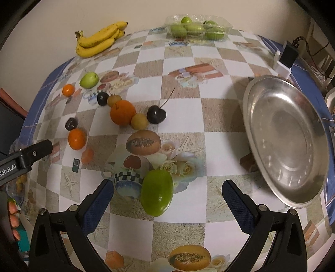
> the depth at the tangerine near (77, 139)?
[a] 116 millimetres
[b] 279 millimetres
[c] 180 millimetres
c
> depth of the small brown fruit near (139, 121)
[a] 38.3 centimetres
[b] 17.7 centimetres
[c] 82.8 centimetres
b
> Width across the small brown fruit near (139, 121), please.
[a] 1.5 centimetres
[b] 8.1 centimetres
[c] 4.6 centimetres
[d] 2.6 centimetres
d
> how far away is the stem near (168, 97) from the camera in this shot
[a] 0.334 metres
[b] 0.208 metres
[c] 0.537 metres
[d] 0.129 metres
b
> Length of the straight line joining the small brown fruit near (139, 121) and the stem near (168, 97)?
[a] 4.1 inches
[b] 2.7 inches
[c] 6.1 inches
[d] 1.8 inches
b
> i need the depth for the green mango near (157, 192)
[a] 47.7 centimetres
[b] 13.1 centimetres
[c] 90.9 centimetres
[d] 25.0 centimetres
b
